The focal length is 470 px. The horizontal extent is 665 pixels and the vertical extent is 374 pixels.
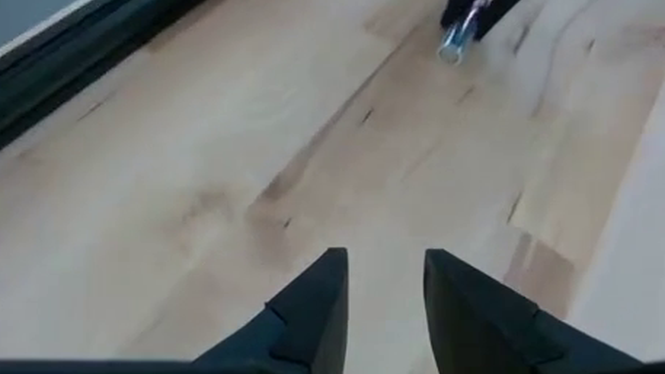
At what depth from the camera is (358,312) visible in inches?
7.03

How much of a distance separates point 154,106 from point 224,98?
0.031 metres

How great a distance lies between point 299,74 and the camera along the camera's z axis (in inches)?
9.07

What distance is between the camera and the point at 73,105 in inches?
8.08

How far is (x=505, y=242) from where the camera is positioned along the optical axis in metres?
0.201

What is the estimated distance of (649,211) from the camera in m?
0.218

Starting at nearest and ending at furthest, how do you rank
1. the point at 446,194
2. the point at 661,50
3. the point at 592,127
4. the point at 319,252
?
1. the point at 319,252
2. the point at 446,194
3. the point at 592,127
4. the point at 661,50

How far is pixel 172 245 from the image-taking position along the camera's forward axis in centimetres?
18.2

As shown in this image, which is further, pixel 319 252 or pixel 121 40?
pixel 121 40

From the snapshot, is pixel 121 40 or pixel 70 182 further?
pixel 121 40

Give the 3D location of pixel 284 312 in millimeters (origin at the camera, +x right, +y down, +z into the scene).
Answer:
(-7, 19, 73)

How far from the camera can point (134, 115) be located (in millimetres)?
207

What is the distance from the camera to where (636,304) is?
7.64 inches

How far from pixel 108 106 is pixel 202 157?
4.9 centimetres

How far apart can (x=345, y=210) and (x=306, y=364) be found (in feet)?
0.459

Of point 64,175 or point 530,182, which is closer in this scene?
point 64,175

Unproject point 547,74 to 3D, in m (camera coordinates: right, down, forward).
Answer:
(0.117, -0.061, 0.253)

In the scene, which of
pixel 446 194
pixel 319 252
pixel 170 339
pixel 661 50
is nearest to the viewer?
pixel 170 339

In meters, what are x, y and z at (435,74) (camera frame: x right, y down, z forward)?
(0.053, -0.058, 0.242)

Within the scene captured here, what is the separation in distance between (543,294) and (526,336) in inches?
5.60

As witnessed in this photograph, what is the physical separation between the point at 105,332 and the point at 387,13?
0.675 feet

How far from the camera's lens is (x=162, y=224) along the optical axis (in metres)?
0.185

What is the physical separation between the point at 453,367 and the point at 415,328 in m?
0.098
